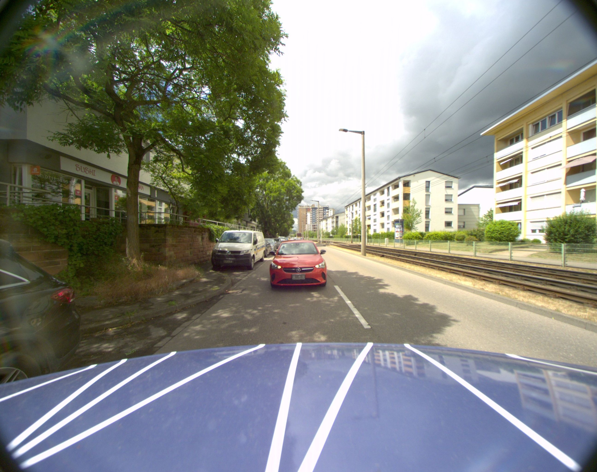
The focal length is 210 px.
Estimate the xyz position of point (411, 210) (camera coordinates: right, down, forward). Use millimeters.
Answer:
(19327, -4850, 36331)

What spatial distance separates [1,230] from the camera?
11.4 feet

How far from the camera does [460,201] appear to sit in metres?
49.6

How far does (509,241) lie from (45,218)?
30.4 metres

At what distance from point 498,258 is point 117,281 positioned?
19076mm

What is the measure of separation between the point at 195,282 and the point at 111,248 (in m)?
2.85

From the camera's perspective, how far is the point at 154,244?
25.2 ft

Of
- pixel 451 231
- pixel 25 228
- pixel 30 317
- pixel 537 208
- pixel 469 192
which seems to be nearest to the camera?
pixel 30 317

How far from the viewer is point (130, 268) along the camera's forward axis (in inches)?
222

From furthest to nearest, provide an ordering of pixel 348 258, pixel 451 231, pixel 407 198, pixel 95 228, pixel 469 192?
pixel 469 192, pixel 407 198, pixel 451 231, pixel 348 258, pixel 95 228

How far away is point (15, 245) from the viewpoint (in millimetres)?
3633

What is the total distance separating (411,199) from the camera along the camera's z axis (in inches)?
1678

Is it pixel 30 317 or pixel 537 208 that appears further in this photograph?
pixel 537 208

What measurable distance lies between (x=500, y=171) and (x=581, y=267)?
21609 millimetres

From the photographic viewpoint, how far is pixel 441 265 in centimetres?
1207

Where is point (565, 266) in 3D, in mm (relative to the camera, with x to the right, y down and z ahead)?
(12701, 1348, 10020)

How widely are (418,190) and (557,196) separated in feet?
76.0

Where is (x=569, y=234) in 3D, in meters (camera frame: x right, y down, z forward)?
(16.46, -0.26, 12.81)

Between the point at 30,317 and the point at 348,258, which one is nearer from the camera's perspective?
the point at 30,317

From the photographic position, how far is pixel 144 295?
4.77 meters

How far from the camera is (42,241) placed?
12.8 ft

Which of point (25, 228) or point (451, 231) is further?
point (451, 231)

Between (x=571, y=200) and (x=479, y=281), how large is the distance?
21993 millimetres
